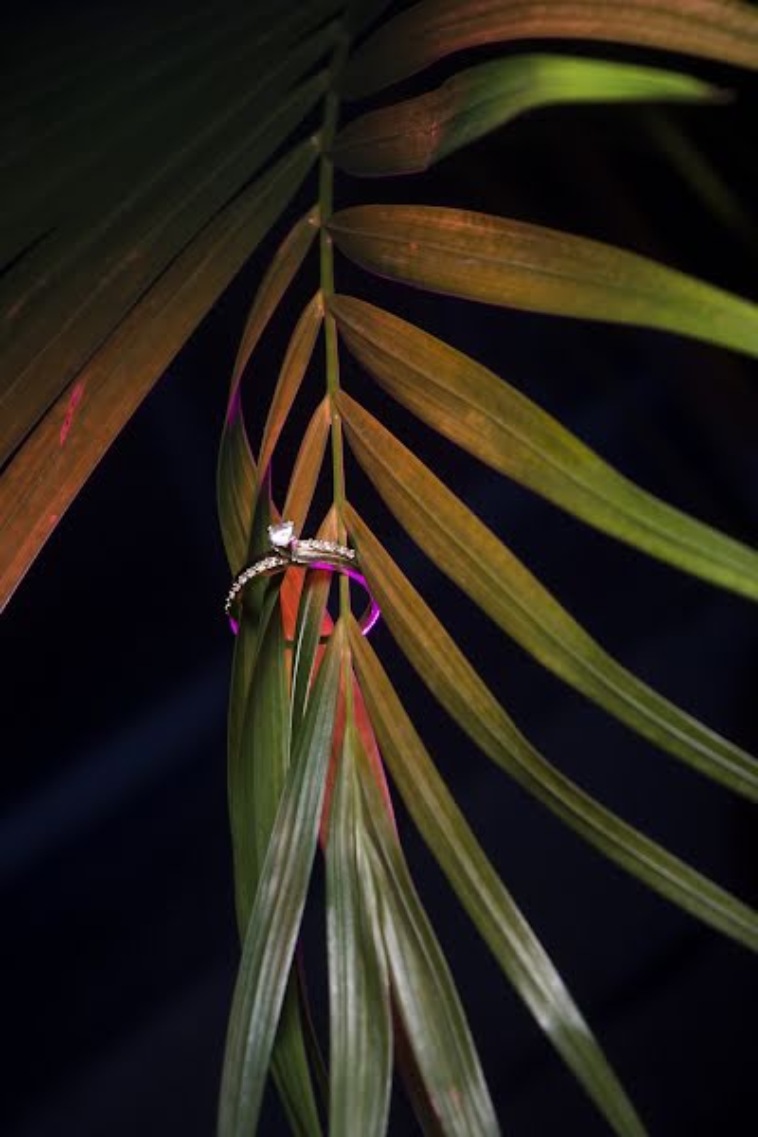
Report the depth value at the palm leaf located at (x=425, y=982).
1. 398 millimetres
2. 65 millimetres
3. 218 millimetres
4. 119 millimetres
3. 218 millimetres
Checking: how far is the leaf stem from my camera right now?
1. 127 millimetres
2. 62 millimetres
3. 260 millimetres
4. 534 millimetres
3. 260 millimetres
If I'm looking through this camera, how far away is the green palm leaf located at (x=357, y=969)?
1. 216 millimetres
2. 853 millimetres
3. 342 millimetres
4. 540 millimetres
1. 216 millimetres
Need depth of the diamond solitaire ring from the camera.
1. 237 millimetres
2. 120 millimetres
1. 237 millimetres
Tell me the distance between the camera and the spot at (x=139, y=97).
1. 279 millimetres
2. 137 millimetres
1. 279 millimetres
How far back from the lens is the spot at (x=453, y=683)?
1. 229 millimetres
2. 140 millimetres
1. 229 millimetres
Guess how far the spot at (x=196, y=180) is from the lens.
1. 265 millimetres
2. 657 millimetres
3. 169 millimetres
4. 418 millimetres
1. 265 millimetres
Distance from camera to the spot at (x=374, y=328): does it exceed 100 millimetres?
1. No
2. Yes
2. Yes
